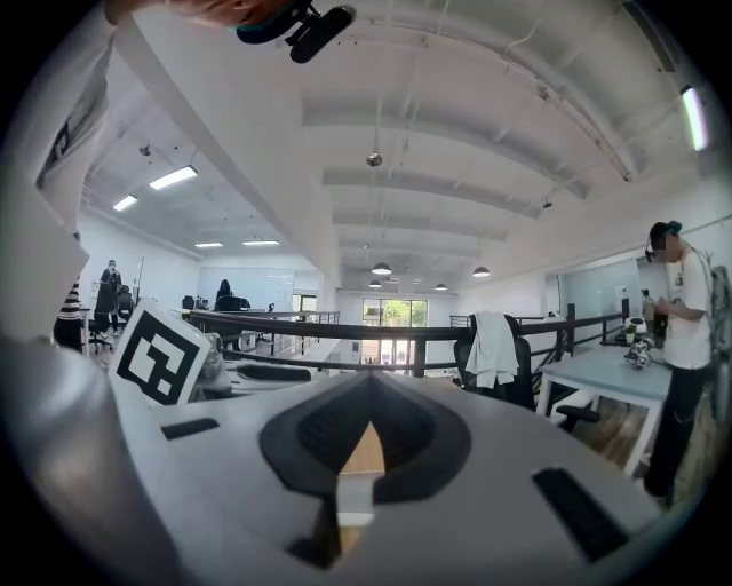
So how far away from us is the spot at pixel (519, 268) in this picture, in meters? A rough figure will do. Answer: 3.81
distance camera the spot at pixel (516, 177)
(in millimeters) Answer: 2302
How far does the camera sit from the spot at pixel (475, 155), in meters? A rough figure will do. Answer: 2.11
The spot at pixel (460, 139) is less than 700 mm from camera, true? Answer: No.
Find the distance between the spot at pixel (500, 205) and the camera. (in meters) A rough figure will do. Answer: 3.06
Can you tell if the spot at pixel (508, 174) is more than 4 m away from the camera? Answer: No.
